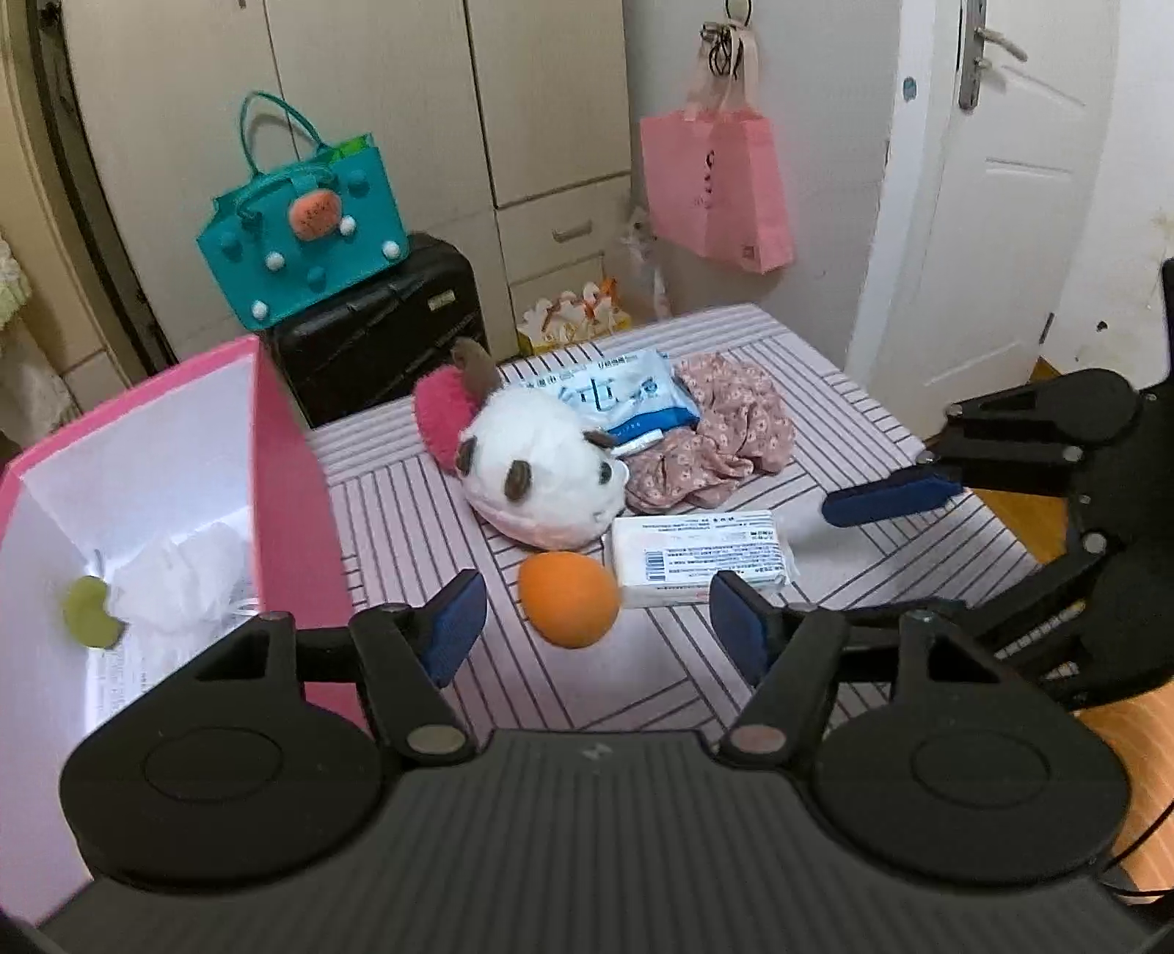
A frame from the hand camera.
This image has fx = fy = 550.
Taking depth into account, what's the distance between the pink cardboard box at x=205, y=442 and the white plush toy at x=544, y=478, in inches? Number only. 8.1
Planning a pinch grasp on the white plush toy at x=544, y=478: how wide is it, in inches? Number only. 3.1
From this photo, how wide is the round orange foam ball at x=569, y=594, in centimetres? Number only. 4.3
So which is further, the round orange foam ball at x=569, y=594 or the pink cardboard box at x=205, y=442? pink cardboard box
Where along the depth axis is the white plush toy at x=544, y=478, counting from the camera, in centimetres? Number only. 23.1
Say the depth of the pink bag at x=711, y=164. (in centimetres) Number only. 83.5
